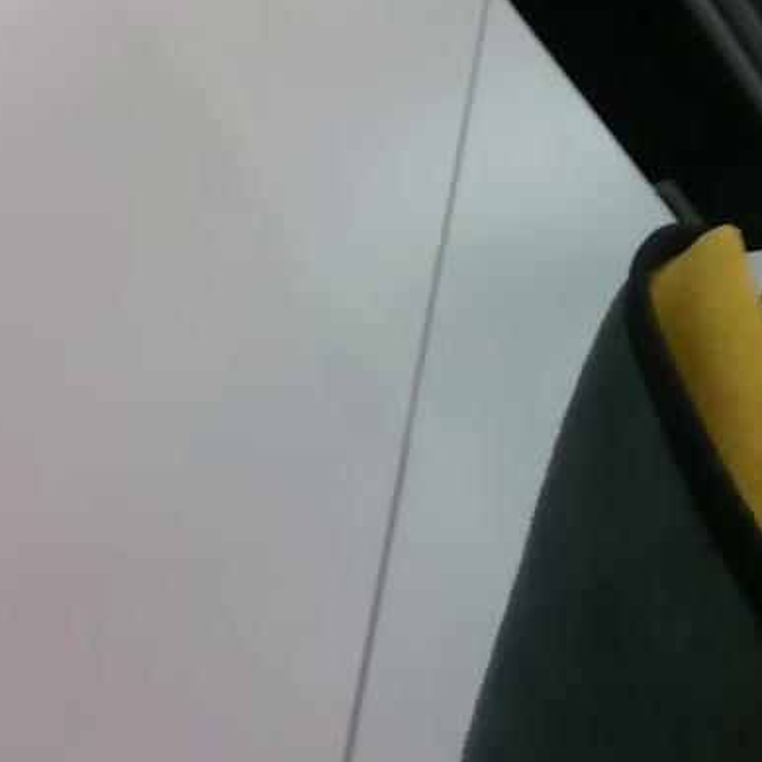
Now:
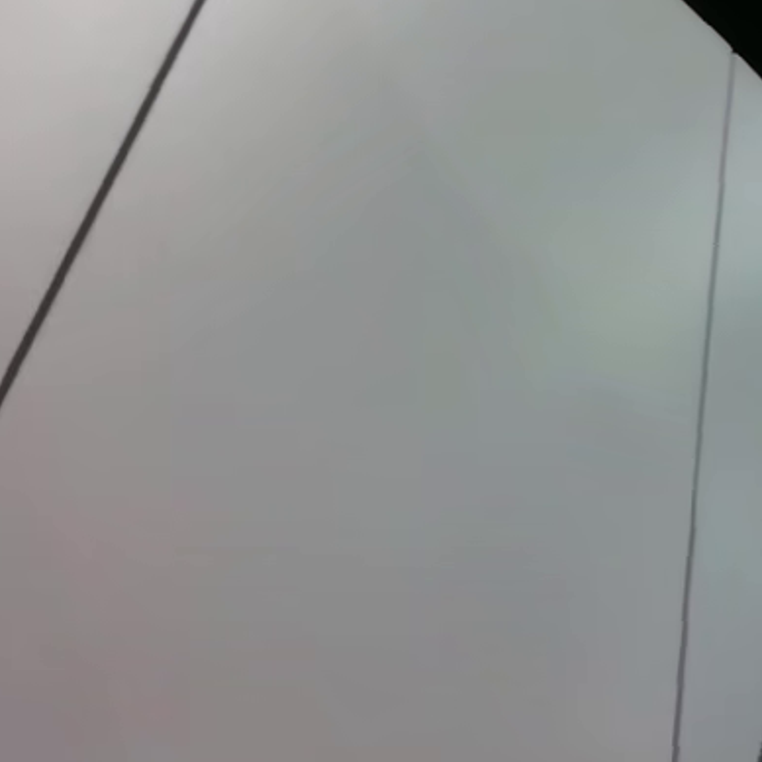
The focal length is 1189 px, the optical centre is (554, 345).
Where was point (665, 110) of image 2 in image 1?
[413, 32]
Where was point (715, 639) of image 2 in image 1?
[417, 586]
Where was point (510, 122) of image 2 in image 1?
[237, 16]
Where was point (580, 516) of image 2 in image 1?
[281, 451]
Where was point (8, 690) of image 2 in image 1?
out of view
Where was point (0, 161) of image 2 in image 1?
out of view
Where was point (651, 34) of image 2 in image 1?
out of view
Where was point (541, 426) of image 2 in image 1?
[245, 351]
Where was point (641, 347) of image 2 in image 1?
[366, 278]
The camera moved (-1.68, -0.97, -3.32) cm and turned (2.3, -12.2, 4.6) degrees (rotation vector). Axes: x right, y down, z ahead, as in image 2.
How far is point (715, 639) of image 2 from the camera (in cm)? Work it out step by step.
Same point in image 1: (417, 586)
Lens distortion: small
Without the rotation = (417, 586) rotated by (-2.3, 12.2, -4.6) degrees = (693, 636)
Parallax in x = 693 - 715 = -22 px
Pixels from centre = 693 - 554 = 139 px
Depth = (focal length * move right - pixels from centre * move ahead) / parallax = (1189 * (-1.68) - 139 * (-3.32)) / (-22) = (-1997.52 - (-461.48)) / (-22) = -1536.04 / (-22) = 69.8 cm
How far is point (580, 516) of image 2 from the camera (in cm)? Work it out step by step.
Same point in image 1: (281, 451)
Lens distortion: small
Without the rotation = (281, 451) rotated by (-2.3, 12.2, -4.6) degrees = (549, 507)
Parallax in x = 549 - 580 = -31 px
Pixels from centre = 549 - 554 = -5 px
Depth = (focal length * move right - pixels from centre * move ahead) / parallax = (1189 * (-1.68) - (-5) * (-3.32)) / (-31) = (-1997.52 - 16.6) / (-31) = -2014.12 / (-31) = 65.0 cm
